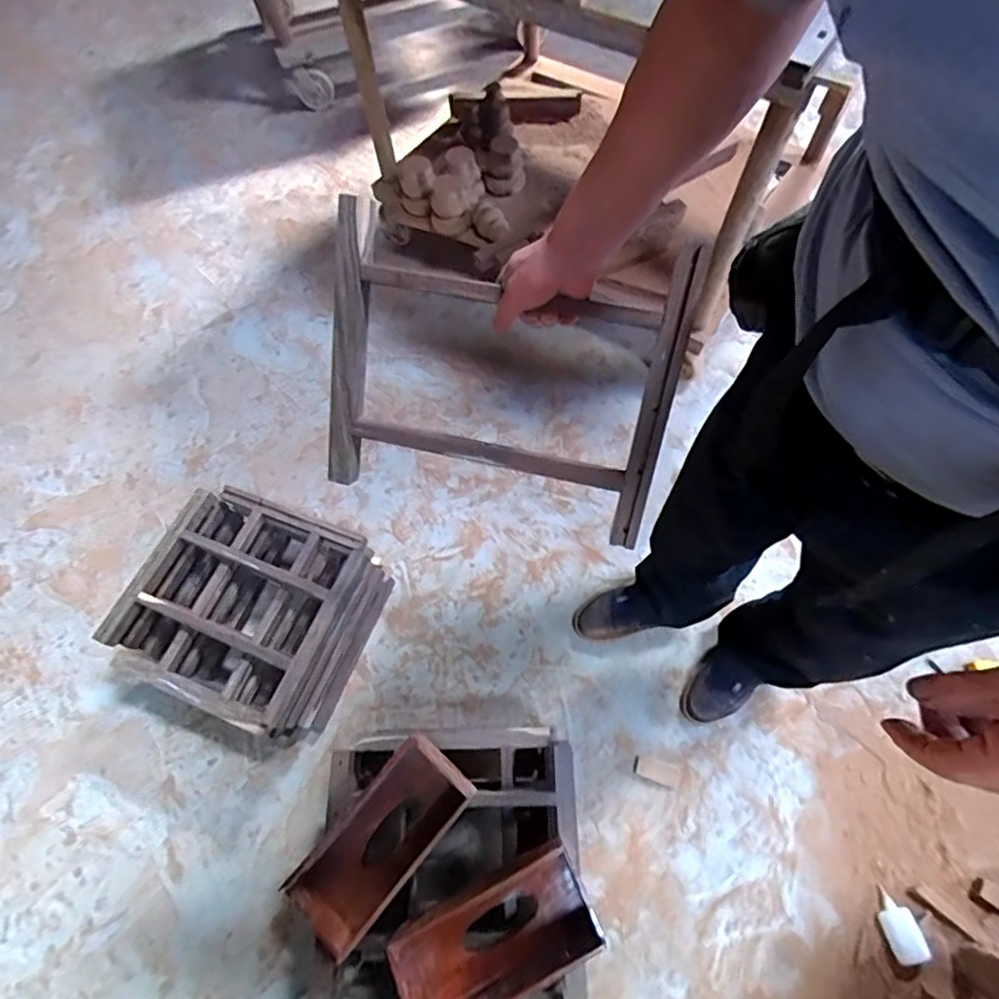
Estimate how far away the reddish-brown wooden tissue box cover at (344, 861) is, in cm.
81.3
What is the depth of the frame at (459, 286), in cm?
61.3
